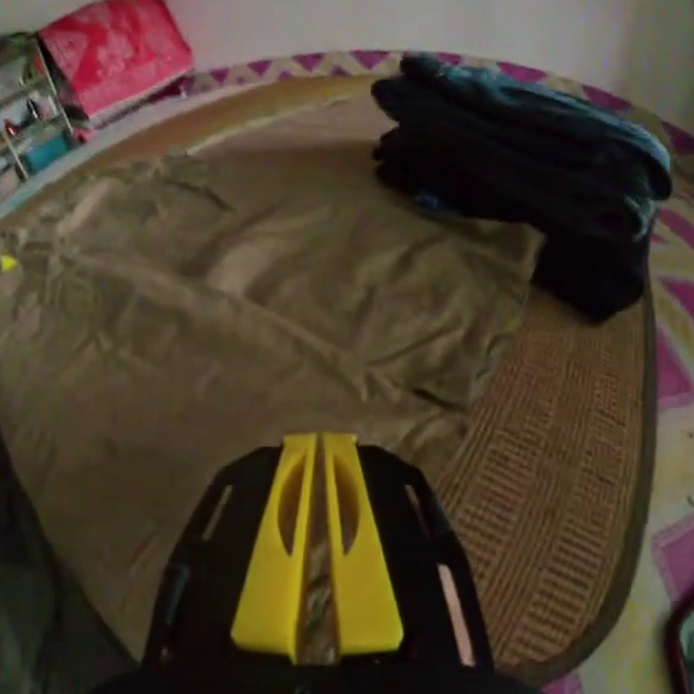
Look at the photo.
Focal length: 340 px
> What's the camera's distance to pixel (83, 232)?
Looks like 19 in.
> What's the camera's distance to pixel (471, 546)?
Looks like 6 in.
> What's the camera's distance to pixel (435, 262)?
Looks like 13 in.
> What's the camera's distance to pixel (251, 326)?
Looks like 11 in.
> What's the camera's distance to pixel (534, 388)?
Looks like 9 in.
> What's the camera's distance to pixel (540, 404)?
Looks like 9 in.
